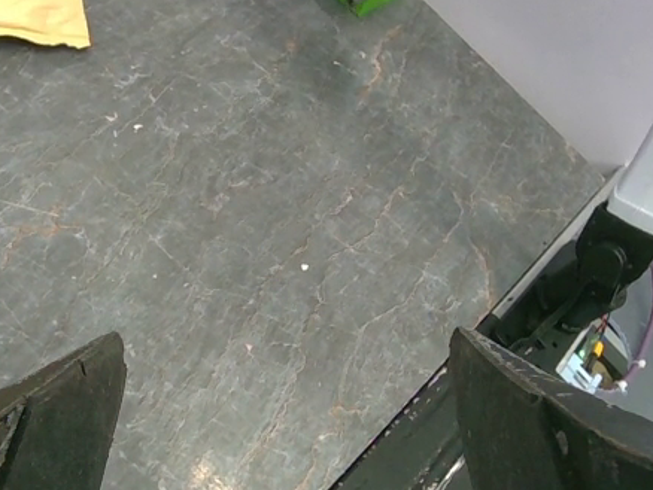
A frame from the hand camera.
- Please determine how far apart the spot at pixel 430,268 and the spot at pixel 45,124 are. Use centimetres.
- approximately 38 centimetres
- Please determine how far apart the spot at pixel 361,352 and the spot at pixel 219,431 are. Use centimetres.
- approximately 15 centimetres
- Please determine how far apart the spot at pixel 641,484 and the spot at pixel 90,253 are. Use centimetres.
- approximately 45 centimetres
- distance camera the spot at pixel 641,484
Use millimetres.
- approximately 69 millimetres
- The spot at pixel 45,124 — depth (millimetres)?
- approximately 500 millimetres
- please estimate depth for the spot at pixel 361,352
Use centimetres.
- approximately 52 centimetres
